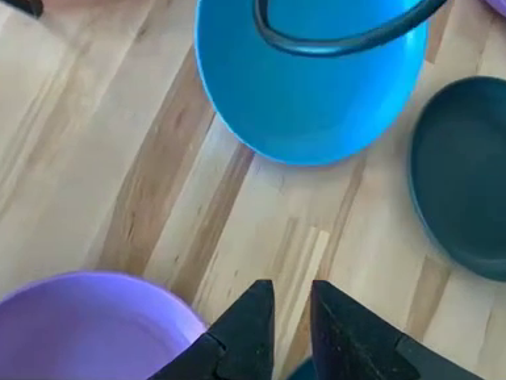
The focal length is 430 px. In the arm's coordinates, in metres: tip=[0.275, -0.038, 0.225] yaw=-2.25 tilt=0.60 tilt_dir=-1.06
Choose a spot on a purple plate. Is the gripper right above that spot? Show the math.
Purple plate: pixel (90, 326)
Going straight down, the gripper lands at: (197, 310)
Gap right in the picture ≈ -0.079 m
Gap up in the picture ≈ -0.012 m
Picture right, in the arm's axes = (cos(yaw), sin(yaw)) = (cos(-2.25), sin(-2.25)) = (-0.628, -0.778)
Picture up, in the arm's axes = (-sin(yaw), cos(yaw)) = (0.778, -0.628)
Move = gap right × picture right + gap up × picture up = -0.079 × (-0.628, -0.778) + (-0.012) × (0.778, -0.628) = (0.040, 0.069) m
New position = tip + move = (0.275, -0.038) + (0.040, 0.069) = (0.315, 0.031) m
Length of the move = √(0.040² + 0.069²) = 0.080 m
Lined up (within 0.02 m)? 0.080 ≥ 0.02, so no
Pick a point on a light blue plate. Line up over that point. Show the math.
Light blue plate: pixel (305, 108)
Going straight down, the gripper lands at: (197, 310)
Gap right in the picture ≈ 0.088 m
Gap up in the picture ≈ 0.175 m
Picture right, in the arm's axes = (cos(yaw), sin(yaw)) = (cos(-2.25), sin(-2.25)) = (-0.628, -0.778)
Picture up, in the arm's axes = (-sin(yaw), cos(yaw)) = (0.778, -0.628)
Move = gap right × picture right + gap up × picture up = 0.088 × (-0.628, -0.778) + 0.175 × (0.778, -0.628) = (0.081, -0.178) m
New position = tip + move = (0.275, -0.038) + (0.081, -0.178) = (0.356, -0.216) m
Length of the move = √(0.081² + (-0.178)²) = 0.196 m
Already lined up (within 0.02 m)? 0.196 ≥ 0.02, so no
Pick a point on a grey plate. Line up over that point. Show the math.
Grey plate: pixel (496, 175)
Going straight down, the gripper lands at: (197, 310)
Gap right in the picture ≈ 0.293 m
Gap up in the picture ≈ 0.132 m
Picture right, in the arm's axes = (cos(yaw), sin(yaw)) = (cos(-2.25), sin(-2.25)) = (-0.628, -0.778)
Picture up, in the arm's axes = (-sin(yaw), cos(yaw)) = (0.778, -0.628)
Move = gap right × picture right + gap up × picture up = 0.293 × (-0.628, -0.778) + 0.132 × (0.778, -0.628) = (-0.081, -0.311) m
New position = tip + move = (0.275, -0.038) + (-0.081, -0.311) = (0.194, -0.349) m
Length of the move = √((-0.081)² + (-0.311)²) = 0.321 m
Already lined up (within 0.02 m)? 0.321 ≥ 0.02, so no
